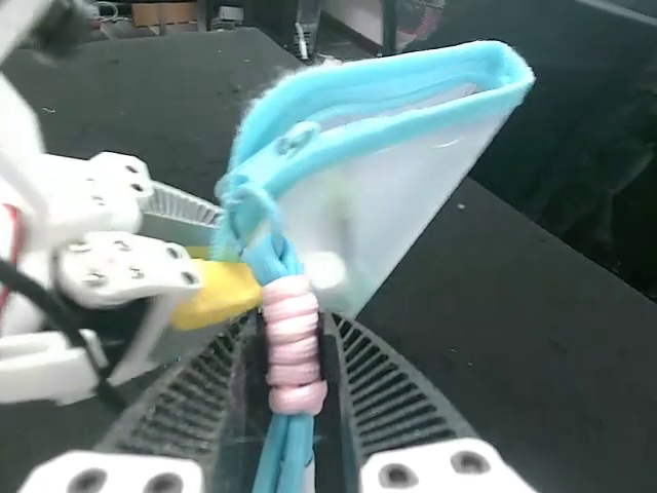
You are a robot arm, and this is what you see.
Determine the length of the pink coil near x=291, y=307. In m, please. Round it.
Approximately 0.04 m.
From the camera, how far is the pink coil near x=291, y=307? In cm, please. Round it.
Looks like 12 cm.
